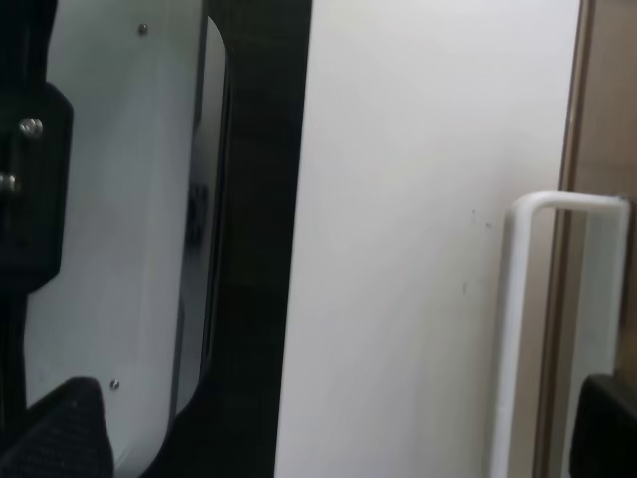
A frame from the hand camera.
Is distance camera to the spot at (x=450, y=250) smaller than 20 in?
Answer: Yes
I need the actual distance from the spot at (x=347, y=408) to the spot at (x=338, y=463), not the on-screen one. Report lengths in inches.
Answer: 1.2 in
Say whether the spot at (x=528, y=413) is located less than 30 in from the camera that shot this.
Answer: Yes
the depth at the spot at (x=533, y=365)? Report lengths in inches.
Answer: 13.0 in
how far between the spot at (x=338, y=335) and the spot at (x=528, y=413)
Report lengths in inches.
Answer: 4.4 in
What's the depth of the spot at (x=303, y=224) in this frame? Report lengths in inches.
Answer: 12.9 in
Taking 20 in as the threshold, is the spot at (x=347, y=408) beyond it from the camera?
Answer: No
